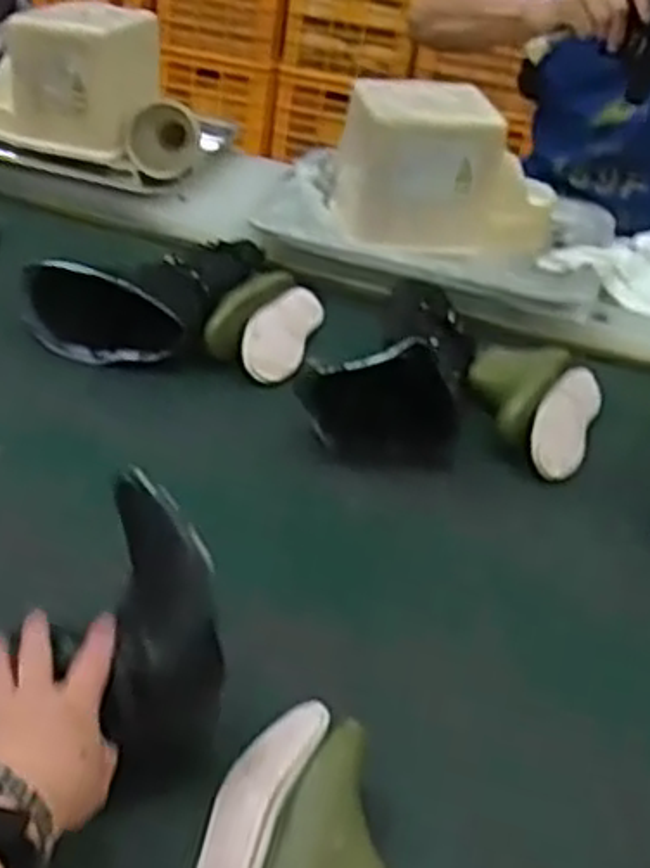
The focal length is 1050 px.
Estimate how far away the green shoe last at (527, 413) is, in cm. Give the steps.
Edges: (546, 346), (546, 481)
Physical span ≈ 12.8 cm
Apparent span = 481 − 346 = 135 px
Distance from the camera = focal length × physical span ÷ apparent span = 1050 × 12.8 ÷ 135 = 99.6 cm
